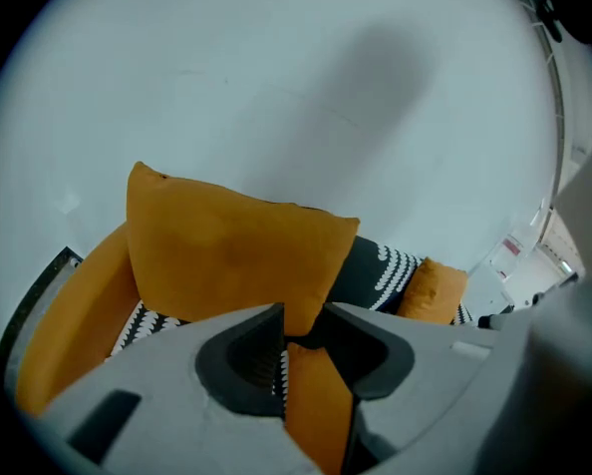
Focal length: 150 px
If I'm looking through this camera, how far away is the surface at (255, 189)? In m, please. Leave out the unit. 0.400
Between the surface at (255, 189) and the surface at (341, 121), how far is it? In m, please. Leave out the unit. 0.285
what depth is the surface at (382, 242) at
In m, please. Leave out the unit. 0.536
